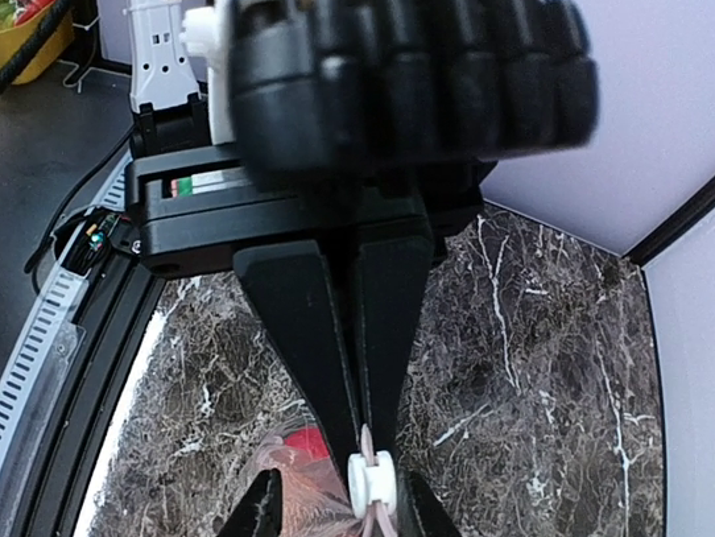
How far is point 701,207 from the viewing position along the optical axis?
60.2 cm

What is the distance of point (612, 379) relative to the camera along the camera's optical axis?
0.562m

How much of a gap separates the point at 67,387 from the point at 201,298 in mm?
170

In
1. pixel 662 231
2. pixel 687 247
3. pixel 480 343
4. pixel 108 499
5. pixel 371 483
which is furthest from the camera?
pixel 662 231

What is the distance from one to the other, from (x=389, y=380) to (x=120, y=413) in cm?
36.9

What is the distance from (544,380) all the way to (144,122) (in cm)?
53.8

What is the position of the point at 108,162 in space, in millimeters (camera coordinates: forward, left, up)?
(506, 317, 134)

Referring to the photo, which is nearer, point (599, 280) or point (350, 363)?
point (350, 363)

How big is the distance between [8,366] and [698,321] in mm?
916

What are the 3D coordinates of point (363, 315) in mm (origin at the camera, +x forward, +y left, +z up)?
(107, -1, -11)

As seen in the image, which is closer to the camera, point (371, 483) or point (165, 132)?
point (371, 483)

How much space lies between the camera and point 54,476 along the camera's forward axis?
12.69 inches

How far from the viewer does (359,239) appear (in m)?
0.105

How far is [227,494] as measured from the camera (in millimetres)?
369

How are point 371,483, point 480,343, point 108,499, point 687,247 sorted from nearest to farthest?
1. point 371,483
2. point 108,499
3. point 480,343
4. point 687,247

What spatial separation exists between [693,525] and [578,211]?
0.531 metres

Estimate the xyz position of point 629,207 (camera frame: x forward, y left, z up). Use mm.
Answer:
(673, -466, 101)

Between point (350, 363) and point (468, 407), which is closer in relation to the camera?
point (350, 363)

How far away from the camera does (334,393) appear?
0.106 meters

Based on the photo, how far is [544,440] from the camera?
48.7 centimetres

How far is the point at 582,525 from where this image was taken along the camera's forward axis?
0.440 meters

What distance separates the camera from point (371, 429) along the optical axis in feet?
0.356

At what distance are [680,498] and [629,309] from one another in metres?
0.310
